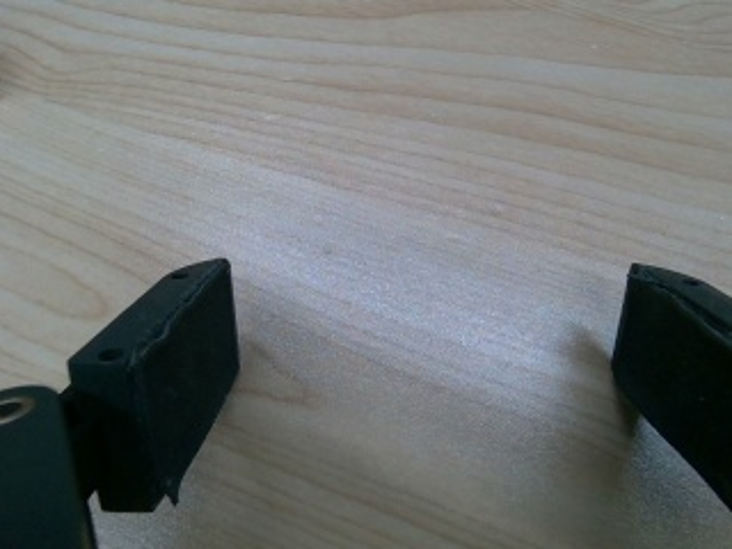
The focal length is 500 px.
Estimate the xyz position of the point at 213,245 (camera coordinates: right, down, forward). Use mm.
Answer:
(-35, -7, 117)

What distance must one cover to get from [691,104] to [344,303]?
4.38 inches

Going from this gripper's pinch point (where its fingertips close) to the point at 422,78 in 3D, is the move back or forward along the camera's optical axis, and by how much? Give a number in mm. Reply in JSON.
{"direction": "forward", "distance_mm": 28}

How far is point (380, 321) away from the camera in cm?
10.7

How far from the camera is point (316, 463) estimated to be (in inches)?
3.73

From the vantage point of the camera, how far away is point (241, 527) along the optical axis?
0.296 feet

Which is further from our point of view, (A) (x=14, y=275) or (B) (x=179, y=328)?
(A) (x=14, y=275)

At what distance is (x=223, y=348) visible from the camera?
0.09 meters

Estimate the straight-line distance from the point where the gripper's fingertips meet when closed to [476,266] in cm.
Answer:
1.5

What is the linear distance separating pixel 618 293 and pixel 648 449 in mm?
33

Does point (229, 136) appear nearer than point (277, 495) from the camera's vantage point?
No

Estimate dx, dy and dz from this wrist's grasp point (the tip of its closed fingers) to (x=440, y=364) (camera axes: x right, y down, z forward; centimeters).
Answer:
(0.3, 1.2, -1.0)

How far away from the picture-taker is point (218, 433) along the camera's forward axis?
0.10 m

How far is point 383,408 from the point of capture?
0.10 metres

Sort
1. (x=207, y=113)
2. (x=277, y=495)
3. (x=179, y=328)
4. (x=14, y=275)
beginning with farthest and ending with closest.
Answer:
(x=207, y=113) > (x=14, y=275) > (x=277, y=495) > (x=179, y=328)

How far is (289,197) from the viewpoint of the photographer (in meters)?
0.12

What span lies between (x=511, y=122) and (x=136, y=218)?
3.88 inches

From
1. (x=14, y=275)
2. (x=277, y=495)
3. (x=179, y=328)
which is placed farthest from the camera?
(x=14, y=275)

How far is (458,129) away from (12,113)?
12.1 centimetres

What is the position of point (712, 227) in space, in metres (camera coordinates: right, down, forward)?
(0.083, -0.011, 0.115)

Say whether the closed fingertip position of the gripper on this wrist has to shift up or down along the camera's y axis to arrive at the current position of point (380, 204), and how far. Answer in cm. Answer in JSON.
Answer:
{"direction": "up", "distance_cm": 2.3}

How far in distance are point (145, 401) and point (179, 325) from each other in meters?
0.01

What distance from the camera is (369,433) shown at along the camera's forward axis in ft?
0.32

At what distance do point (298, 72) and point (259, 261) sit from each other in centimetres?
6.2

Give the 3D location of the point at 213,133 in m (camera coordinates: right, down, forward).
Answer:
(-0.040, -0.037, 0.132)

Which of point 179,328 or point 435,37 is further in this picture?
point 435,37

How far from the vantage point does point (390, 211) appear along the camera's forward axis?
4.71 inches
